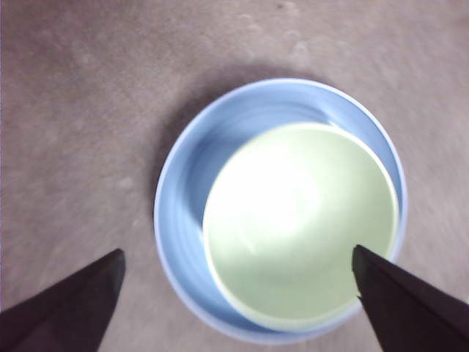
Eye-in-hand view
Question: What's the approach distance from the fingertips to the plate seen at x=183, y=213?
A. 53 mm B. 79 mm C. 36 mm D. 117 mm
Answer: D.

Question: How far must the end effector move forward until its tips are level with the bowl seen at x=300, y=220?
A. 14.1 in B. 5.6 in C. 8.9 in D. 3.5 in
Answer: B.

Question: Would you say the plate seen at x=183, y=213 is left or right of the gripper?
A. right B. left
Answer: B.

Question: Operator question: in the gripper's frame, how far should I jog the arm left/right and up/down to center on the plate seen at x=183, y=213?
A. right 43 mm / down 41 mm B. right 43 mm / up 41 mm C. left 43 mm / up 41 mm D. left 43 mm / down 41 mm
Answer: D.

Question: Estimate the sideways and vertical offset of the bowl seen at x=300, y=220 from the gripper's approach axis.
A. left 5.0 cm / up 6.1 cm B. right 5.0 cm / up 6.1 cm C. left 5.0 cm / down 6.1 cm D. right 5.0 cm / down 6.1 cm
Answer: D.

